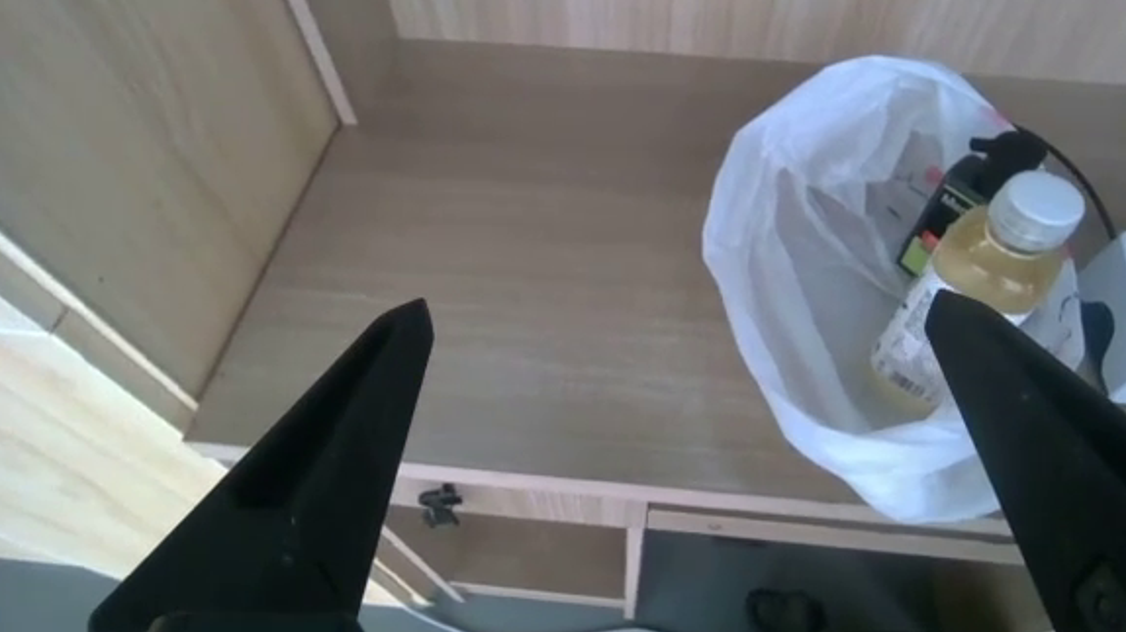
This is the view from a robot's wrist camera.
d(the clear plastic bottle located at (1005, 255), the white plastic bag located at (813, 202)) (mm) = 224
